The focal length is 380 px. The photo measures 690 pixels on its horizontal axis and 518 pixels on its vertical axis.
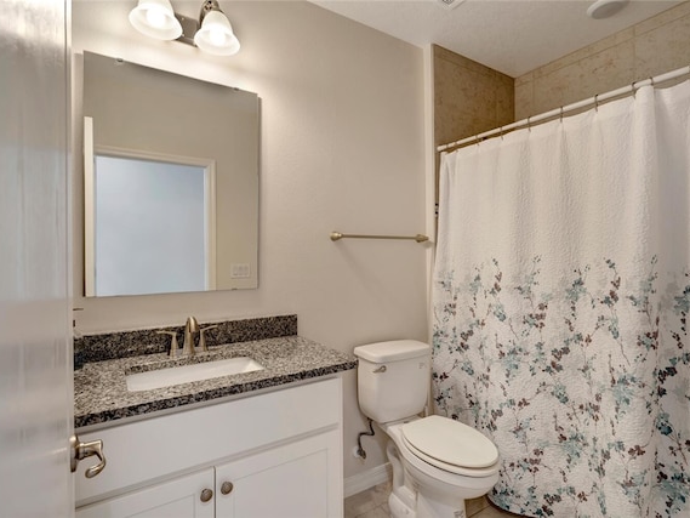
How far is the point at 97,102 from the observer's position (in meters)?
1.37

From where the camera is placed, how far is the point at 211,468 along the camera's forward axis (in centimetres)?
109

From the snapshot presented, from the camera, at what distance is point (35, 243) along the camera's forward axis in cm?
35

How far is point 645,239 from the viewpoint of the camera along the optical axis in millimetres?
1331

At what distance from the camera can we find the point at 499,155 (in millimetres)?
1840

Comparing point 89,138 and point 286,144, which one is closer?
point 89,138

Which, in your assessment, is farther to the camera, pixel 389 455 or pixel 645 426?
pixel 389 455

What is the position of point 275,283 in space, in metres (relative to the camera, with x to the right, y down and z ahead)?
(-0.32, 0.11, 1.74)

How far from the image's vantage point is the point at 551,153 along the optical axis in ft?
5.41

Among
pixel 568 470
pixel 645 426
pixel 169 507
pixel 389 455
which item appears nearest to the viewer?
pixel 169 507

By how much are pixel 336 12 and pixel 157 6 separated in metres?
0.90

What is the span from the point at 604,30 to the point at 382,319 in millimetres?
1994

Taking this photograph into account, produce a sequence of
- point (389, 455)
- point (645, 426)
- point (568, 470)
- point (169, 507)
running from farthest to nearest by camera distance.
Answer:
point (389, 455)
point (568, 470)
point (645, 426)
point (169, 507)

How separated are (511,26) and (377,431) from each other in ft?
7.53

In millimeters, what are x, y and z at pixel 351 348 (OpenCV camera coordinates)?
(32, 463, 1943)

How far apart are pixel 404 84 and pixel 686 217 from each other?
1474mm

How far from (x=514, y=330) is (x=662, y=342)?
0.54 meters

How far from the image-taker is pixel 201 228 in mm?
1568

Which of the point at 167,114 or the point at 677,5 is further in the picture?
the point at 677,5

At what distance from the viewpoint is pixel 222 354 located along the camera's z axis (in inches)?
57.3

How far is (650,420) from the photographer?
135 centimetres

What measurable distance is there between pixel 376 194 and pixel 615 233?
1.10 meters

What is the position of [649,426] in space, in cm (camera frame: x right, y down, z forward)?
(111, 61, 135)
